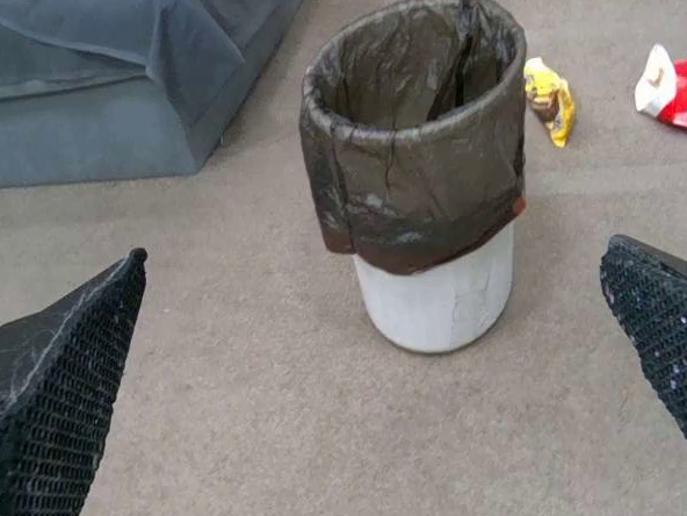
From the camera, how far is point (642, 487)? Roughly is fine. Approx. 54 cm
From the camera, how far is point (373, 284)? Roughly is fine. Approx. 69 cm
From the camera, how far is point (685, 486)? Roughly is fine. Approx. 54 cm
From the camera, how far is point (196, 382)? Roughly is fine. Approx. 76 cm
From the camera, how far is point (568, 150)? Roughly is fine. Approx. 90 cm
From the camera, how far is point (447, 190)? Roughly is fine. Approx. 57 cm
